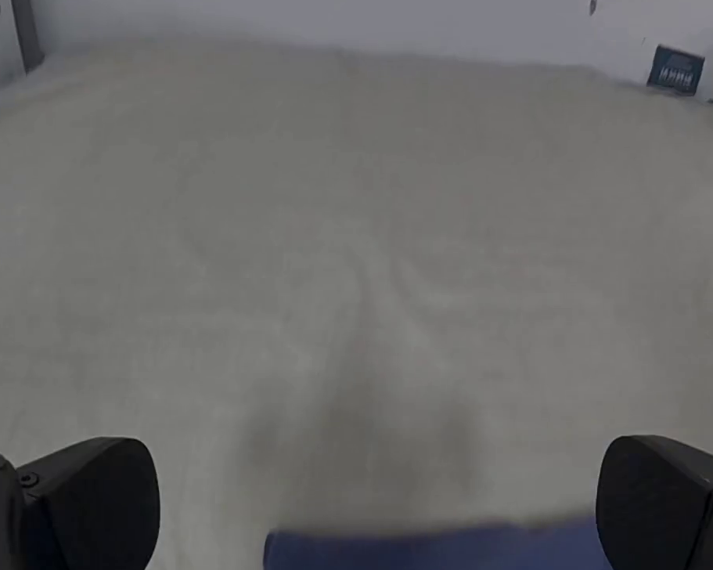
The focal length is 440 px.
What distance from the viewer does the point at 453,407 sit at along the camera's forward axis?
1.035 feet

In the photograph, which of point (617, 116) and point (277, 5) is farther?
point (277, 5)

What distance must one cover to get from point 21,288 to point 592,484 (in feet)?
1.724

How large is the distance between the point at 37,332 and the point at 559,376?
45.0 centimetres

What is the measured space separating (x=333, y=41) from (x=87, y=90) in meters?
0.613

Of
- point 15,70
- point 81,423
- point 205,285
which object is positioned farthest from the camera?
point 15,70

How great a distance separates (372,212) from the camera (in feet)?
1.531

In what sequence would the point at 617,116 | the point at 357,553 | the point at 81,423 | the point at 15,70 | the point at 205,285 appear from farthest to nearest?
the point at 15,70
the point at 617,116
the point at 205,285
the point at 81,423
the point at 357,553

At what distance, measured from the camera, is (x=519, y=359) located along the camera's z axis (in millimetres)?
345

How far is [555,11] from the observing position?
890 millimetres

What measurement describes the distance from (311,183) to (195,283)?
0.188 meters

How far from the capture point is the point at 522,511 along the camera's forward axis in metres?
0.260

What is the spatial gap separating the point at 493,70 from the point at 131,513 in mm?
1020

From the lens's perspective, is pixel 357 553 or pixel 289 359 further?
pixel 289 359

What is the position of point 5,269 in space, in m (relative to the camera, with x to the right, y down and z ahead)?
(-0.375, -0.004, 0.380)

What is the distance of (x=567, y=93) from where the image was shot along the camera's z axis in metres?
0.794

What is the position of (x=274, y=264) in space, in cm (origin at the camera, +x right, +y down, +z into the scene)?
(-7.7, -1.9, 41.0)

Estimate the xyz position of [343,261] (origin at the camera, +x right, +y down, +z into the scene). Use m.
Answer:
(-0.012, -0.021, 0.414)

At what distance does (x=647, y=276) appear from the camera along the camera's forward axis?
41.2cm

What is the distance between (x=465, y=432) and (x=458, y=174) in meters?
0.338

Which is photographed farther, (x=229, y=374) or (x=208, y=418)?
(x=229, y=374)

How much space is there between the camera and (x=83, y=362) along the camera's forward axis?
321 mm

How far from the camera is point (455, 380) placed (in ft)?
1.086
